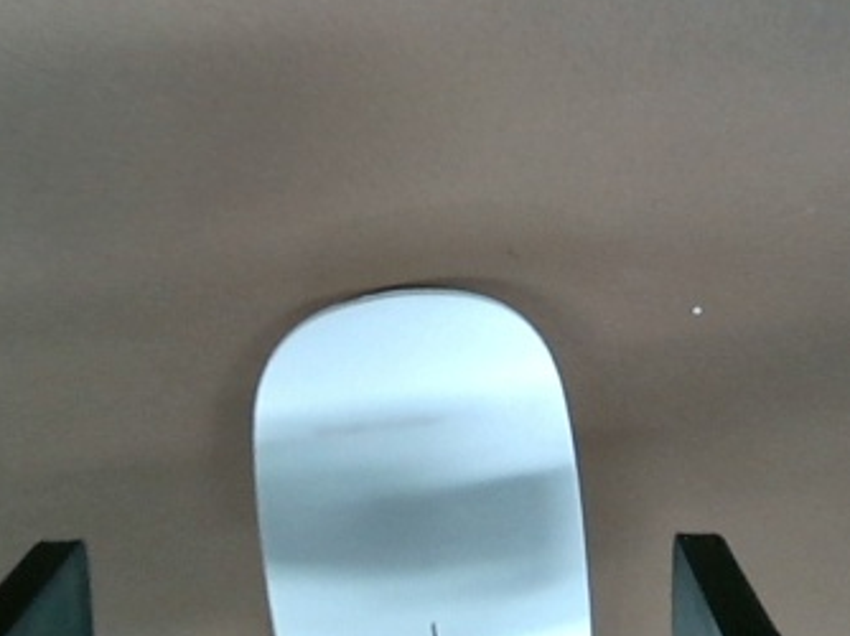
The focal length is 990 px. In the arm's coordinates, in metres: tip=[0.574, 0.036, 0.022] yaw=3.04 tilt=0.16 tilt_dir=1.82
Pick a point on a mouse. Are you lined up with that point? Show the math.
Mouse: pixel (416, 441)
Going straight down, the gripper lands at: (386, 487)
Offset right in the picture: about 0.006 m
Offset up in the picture: about 0.009 m
Picture right, in the arm's axes = (cos(yaw), sin(yaw)) = (cos(3.04), sin(3.04)) = (-0.995, 0.101)
Picture up, in the arm's axes = (-sin(yaw), cos(yaw)) = (-0.101, -0.995)
Move = offset right * picture right + offset up * picture up = 0.006 * (-0.995, 0.101) + 0.009 * (-0.101, -0.995) = (-0.007, -0.008) m
New position = tip + move = (0.574, 0.036) + (-0.007, -0.008) = (0.567, 0.028) m
Distance to move = sqrt((-0.007)^2 + (-0.008)^2) = 0.011 m
Lined up (within 0.02 m)? 0.011 < 0.02, so yes
